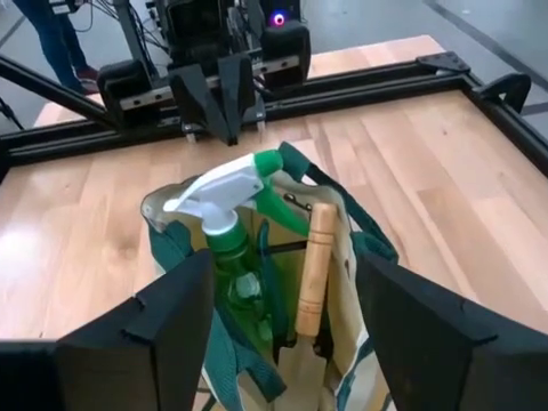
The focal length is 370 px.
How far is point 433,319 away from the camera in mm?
70

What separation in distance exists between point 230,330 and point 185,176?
0.323m

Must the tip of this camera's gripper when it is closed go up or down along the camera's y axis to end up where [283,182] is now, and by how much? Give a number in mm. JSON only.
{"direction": "up", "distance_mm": 35}

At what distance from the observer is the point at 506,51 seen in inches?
90.26

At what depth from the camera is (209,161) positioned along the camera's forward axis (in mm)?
512

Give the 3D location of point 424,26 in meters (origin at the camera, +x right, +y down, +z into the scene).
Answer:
(1.050, -1.254, 2.630)

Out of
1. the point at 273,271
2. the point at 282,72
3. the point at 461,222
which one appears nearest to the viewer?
the point at 273,271

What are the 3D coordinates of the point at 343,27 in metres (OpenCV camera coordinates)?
(0.506, -1.312, 2.747)

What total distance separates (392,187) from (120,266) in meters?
0.327

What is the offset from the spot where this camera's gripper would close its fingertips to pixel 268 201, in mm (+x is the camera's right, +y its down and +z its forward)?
(-9, -21, 142)

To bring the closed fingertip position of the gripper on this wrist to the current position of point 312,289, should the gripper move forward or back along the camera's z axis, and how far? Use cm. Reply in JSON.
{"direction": "forward", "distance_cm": 14.3}

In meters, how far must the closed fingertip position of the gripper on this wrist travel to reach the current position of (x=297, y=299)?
0.172

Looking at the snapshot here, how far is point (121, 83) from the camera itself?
0.999ft

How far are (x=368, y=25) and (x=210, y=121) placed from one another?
2.820 metres

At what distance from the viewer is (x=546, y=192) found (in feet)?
1.386

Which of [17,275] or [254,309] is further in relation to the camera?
[17,275]

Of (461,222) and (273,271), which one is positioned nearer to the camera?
(273,271)

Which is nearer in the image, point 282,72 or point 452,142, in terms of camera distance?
point 282,72

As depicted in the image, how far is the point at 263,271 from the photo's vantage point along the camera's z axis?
0.276 meters

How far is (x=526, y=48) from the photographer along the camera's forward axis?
90.45 inches

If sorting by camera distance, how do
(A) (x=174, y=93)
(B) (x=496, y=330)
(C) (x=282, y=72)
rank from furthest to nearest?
(C) (x=282, y=72), (A) (x=174, y=93), (B) (x=496, y=330)

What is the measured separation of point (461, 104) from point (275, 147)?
0.279 metres

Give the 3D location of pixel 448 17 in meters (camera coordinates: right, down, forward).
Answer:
(1.242, -1.344, 2.687)

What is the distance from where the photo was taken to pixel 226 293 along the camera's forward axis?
0.910 ft

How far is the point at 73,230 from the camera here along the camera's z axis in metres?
0.447

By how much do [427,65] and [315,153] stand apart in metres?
0.252

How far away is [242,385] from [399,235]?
264mm
